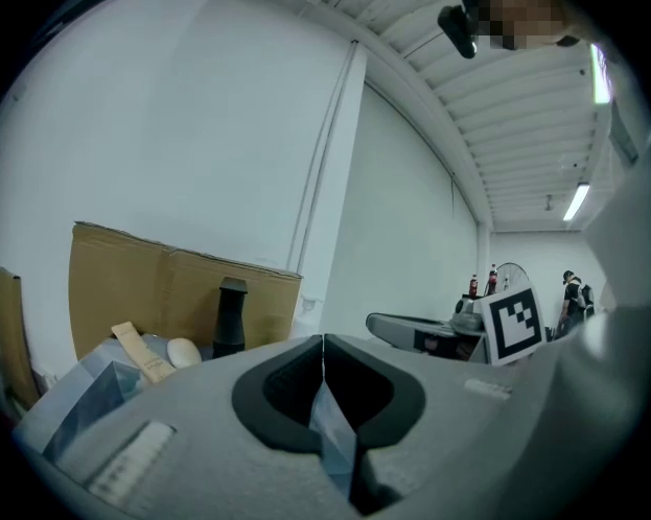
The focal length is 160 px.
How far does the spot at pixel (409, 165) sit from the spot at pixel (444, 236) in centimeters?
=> My estimate is 85.6 cm.
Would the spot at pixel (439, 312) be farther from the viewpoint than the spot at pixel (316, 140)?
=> Yes
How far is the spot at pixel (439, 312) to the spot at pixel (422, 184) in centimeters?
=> I get 131.3 cm.
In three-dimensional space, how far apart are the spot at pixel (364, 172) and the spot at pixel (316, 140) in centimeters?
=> Somewhere around 44.5 cm.
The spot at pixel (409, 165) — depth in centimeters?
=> The depth is 106.1 cm.
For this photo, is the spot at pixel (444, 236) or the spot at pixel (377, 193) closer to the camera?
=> I'd say the spot at pixel (377, 193).
